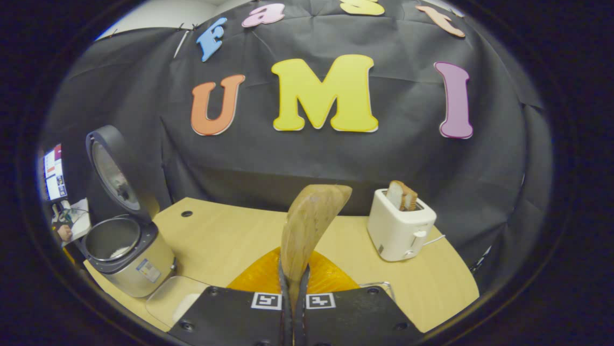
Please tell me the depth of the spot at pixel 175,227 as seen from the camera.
I'd estimate 0.493 m.
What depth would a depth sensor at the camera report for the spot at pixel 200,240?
Looks like 0.450 m.
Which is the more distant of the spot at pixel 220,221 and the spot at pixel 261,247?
The spot at pixel 220,221, it's more distant.
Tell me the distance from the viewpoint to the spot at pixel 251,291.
0.072 m, roughly.
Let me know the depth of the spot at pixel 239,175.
About 0.692 m from the camera.
